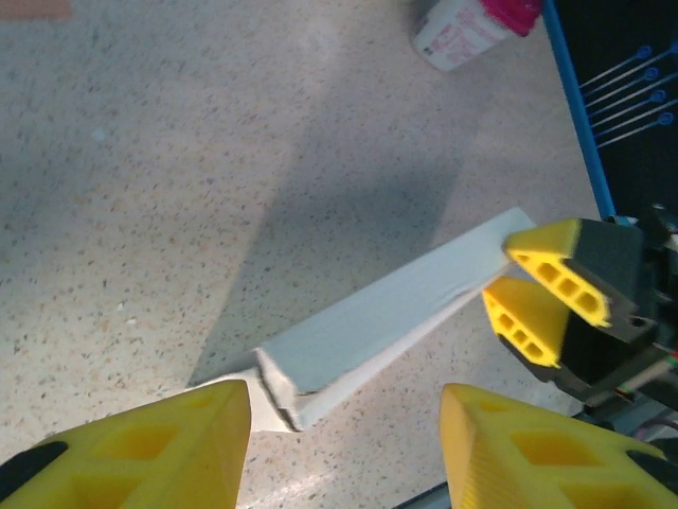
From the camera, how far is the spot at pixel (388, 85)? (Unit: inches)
Around 16.5 in.
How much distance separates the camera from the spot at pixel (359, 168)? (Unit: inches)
Roughly 14.6 in from the viewpoint.
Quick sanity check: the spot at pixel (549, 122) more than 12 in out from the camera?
Yes.
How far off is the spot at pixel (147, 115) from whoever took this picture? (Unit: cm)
It's roughly 27.8 cm from the lens.
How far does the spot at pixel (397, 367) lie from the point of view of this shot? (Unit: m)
That's 0.341 m.
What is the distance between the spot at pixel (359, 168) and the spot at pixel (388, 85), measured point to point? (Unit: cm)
Straight line: 11.1 cm.
